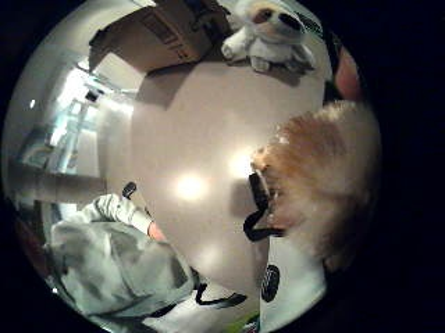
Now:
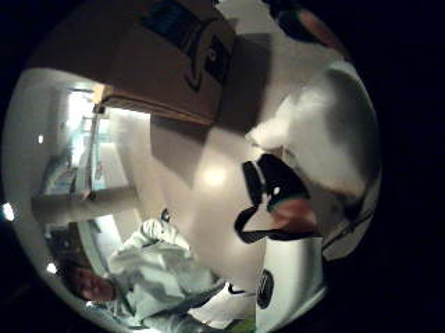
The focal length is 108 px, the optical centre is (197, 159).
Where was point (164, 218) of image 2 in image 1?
[125, 195]
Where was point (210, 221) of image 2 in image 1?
[178, 137]
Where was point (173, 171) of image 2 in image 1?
[151, 102]
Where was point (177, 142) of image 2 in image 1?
[164, 79]
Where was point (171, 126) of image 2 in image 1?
[163, 72]
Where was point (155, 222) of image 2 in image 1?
[113, 196]
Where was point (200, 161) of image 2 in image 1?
[182, 83]
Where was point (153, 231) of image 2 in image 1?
[108, 205]
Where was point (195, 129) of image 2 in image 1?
[183, 67]
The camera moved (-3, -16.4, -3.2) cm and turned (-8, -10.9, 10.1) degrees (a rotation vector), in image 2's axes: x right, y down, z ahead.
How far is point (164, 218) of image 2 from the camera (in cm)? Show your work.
In image 1: (125, 195)
Lens distortion: too large to triangulate
Depth ≈ 47.2 cm
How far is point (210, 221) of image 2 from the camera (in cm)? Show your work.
In image 1: (178, 137)
Lens distortion: too large to triangulate
Depth ≈ 18.0 cm
